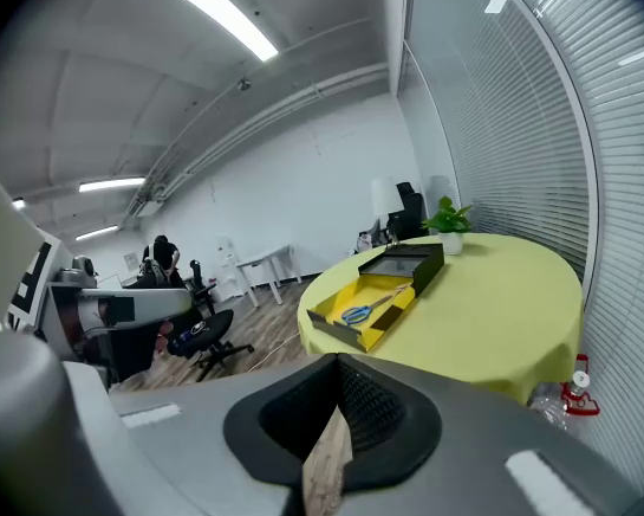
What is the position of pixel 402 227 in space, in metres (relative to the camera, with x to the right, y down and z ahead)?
(1.154, -0.441, 2.402)

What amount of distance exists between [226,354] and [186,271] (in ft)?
13.92

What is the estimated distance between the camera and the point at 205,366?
1524 mm

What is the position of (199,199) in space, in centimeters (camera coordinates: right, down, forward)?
(-284.6, -134.3, 364.0)

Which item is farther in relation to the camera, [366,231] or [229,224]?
[229,224]

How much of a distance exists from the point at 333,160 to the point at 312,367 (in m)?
2.98

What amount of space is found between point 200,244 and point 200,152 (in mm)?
2110

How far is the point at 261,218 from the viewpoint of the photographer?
3.26 m

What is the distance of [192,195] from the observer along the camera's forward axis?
3690 millimetres

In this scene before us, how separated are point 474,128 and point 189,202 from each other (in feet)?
16.89

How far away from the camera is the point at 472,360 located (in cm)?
21.1

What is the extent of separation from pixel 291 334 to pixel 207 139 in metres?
3.76

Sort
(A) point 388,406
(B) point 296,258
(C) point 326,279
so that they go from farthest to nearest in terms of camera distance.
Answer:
(B) point 296,258
(C) point 326,279
(A) point 388,406

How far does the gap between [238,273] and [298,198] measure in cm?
189.6

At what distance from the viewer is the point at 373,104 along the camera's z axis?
7.085ft

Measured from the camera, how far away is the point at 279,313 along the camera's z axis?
231.6 centimetres

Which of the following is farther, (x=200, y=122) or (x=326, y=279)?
(x=200, y=122)

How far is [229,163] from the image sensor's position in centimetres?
316.6

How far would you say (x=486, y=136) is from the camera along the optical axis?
1.988 feet

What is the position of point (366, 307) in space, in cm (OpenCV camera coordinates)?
(12.2, 13.5, 46.7)

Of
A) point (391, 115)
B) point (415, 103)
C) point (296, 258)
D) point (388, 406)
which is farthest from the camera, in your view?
point (296, 258)

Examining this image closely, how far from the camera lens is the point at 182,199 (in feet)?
12.56

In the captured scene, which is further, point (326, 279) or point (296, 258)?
point (296, 258)
